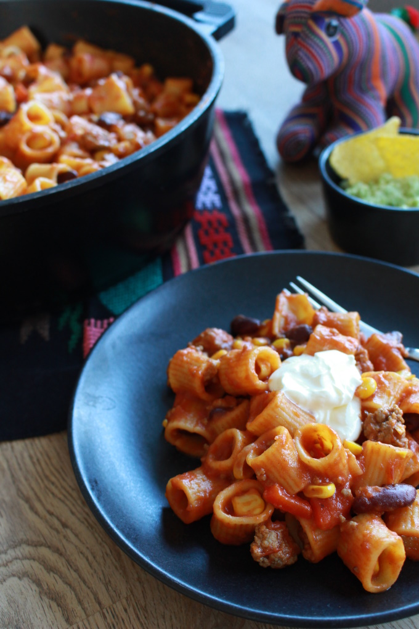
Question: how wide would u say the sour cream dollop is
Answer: 1.9 inches

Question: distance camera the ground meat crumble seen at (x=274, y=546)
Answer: 15.4 inches

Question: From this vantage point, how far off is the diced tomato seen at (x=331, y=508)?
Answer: 15.7 inches

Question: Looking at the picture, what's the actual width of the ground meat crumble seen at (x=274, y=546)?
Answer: 0.9 inches

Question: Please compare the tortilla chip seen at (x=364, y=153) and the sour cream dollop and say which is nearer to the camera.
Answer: the sour cream dollop

